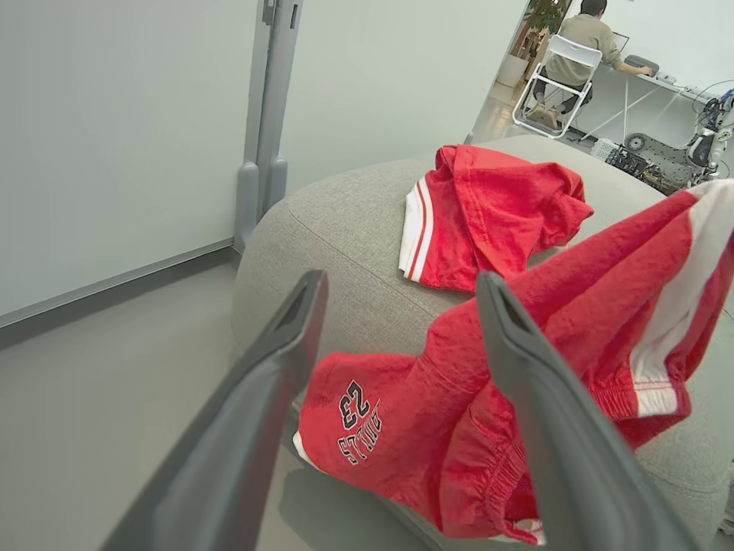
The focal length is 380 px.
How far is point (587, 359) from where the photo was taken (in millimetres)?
198

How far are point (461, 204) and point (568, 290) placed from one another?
184 millimetres

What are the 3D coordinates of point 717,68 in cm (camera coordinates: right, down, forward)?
(271.2, -160.2, 256.4)

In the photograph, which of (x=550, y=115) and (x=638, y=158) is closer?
(x=638, y=158)

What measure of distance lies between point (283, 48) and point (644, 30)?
368.7cm

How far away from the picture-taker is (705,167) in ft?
6.728

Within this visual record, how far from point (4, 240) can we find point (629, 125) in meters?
3.981

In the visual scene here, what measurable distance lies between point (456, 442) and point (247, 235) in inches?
24.18

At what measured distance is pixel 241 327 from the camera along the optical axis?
499mm

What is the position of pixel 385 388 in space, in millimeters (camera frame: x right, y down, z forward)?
(17, 93, 314)

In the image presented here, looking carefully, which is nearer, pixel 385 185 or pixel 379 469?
pixel 379 469

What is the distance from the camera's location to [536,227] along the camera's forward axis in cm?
35.4

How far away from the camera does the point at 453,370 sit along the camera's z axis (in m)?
0.257

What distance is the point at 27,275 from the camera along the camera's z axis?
0.501 m

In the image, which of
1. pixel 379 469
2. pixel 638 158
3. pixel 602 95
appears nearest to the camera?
pixel 379 469

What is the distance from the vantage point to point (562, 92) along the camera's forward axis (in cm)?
294.5

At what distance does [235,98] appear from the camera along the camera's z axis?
0.593 m

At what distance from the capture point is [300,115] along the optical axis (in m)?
0.715

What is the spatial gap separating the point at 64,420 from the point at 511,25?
4.919 ft

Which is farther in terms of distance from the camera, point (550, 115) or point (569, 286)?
point (550, 115)

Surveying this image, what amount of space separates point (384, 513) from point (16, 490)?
437 millimetres

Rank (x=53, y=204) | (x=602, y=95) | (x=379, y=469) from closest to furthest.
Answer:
(x=379, y=469) < (x=53, y=204) < (x=602, y=95)

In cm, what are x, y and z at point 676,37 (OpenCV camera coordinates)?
(247.9, -190.7, 268.6)
